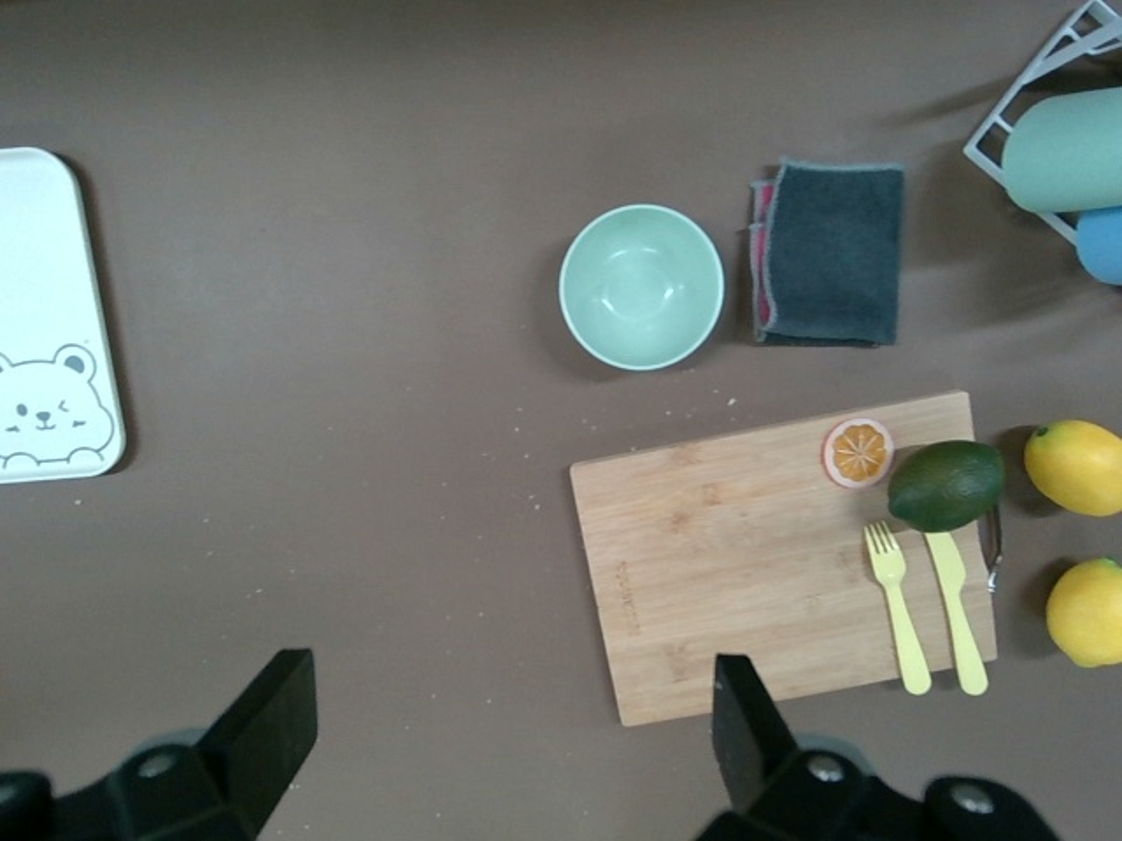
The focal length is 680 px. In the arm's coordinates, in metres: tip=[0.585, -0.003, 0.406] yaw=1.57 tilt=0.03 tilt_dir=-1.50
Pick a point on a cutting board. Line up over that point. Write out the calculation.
Cutting board: pixel (737, 561)
Going straight down, the gripper lands at: (563, 437)
Error right in the picture ≈ 0.144 m
Error up in the picture ≈ -0.104 m
Picture right, in the arm's axes = (cos(yaw), sin(yaw)) = (cos(1.57), sin(1.57)) = (0.001, 1.000)
Picture up, in the arm's axes = (-sin(yaw), cos(yaw)) = (-1.000, 0.001)
Move = error right · picture right + error up · picture up = 0.144 · (0.001, 1.000) + (-0.104) · (-1.000, 0.001) = (0.104, 0.144) m
Goal = tip + move = (0.585, -0.003) + (0.104, 0.144) = (0.689, 0.141) m
Distance to move = √(0.104² + 0.144²) = 0.178 m
Already lined up (within 0.02 m)? 0.178 ≥ 0.02, so no
